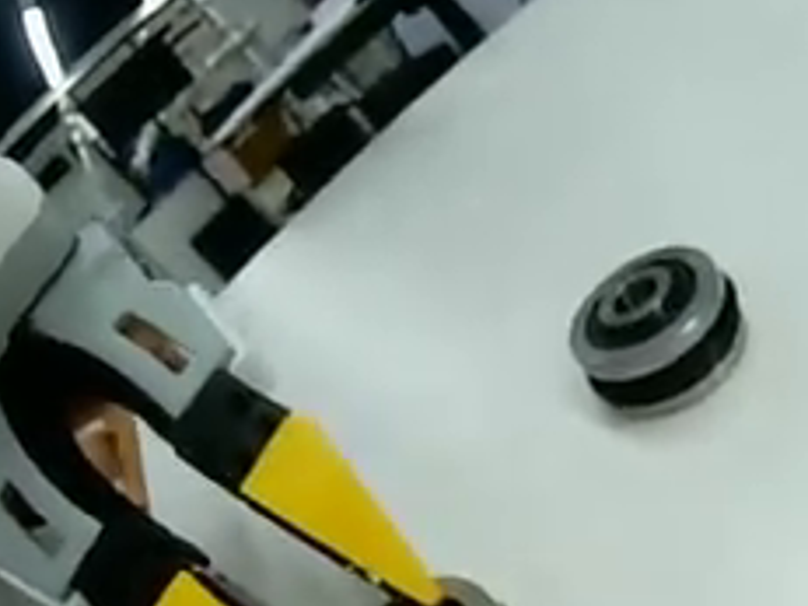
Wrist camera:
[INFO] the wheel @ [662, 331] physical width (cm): 4.1
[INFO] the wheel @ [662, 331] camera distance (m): 0.163
